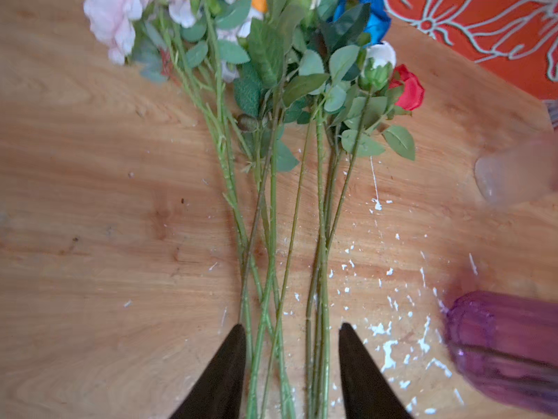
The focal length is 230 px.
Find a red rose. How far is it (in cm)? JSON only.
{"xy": [411, 99], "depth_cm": 32.6}
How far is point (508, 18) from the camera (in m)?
0.451
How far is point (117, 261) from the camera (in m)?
0.186
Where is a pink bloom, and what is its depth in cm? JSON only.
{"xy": [111, 15], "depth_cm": 19.1}
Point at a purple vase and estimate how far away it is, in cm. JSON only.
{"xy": [536, 352], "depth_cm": 21.2}
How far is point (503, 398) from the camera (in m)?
0.240
